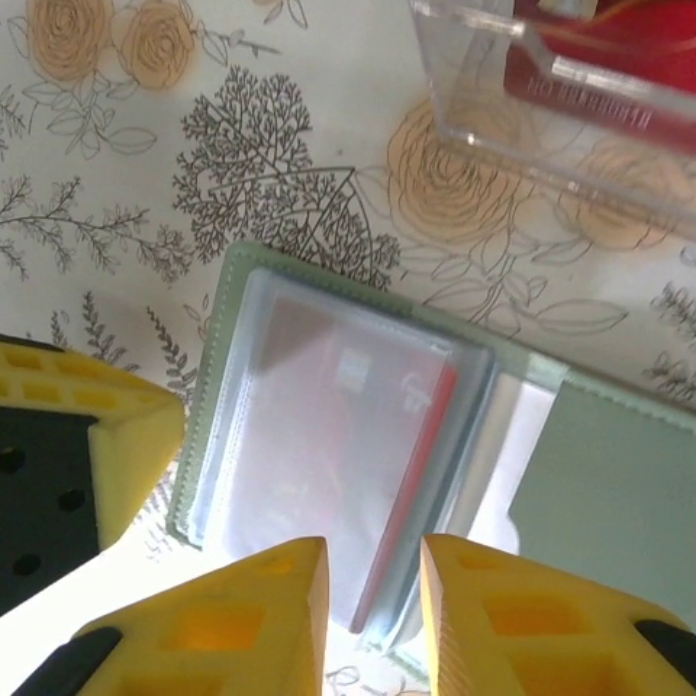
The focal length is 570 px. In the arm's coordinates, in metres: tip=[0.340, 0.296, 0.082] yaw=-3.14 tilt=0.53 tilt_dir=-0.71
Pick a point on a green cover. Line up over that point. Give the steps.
Green cover: pixel (659, 503)
Spot straight below the gripper: (465, 463)
Offset right in the image: about 0.045 m
Offset up in the image: about -0.005 m
Image right, in the arm's axes = (cos(yaw), sin(yaw)) = (cos(-3.14), sin(-3.14)) = (-1.000, -0.002)
Image up, in the arm's axes = (-sin(yaw), cos(yaw)) = (0.002, -1.000)
Move = offset right * image right + offset up * image up = 0.045 * (-1.000, -0.002) + (-0.005) * (0.002, -1.000) = (-0.045, 0.005) m
New position = tip + move = (0.340, 0.296) + (-0.045, 0.005) = (0.295, 0.301) m
Length of the move = sqrt((-0.045)^2 + 0.005^2) = 0.045 m
Lined up already (within 0.02 m)? 0.045 >= 0.02, so no
